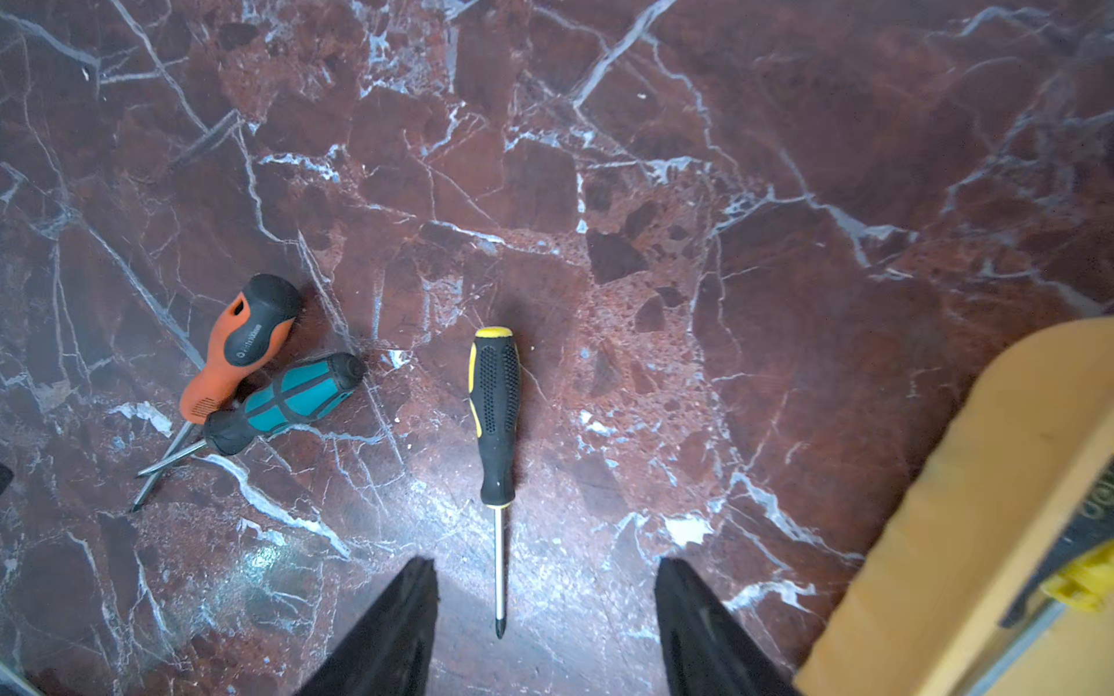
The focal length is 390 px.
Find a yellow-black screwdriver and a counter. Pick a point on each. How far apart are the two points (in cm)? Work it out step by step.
Yellow-black screwdriver: at (496, 416), depth ~ 18.5 cm
Counter: at (662, 181), depth ~ 18.6 cm
Gap in the image plane ~ 13.0 cm
Depth gap = 18.6 - 18.5 = 0.1 cm
Total distance = sqrt(gap in the image plane**2 + depth gap**2) = sqrt(13.0**2 + 0.1**2) = 13.0 cm
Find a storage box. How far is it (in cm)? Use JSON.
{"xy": [964, 512], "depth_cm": 13.3}
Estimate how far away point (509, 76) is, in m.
0.198
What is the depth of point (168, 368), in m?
0.253
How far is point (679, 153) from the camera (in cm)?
18.3
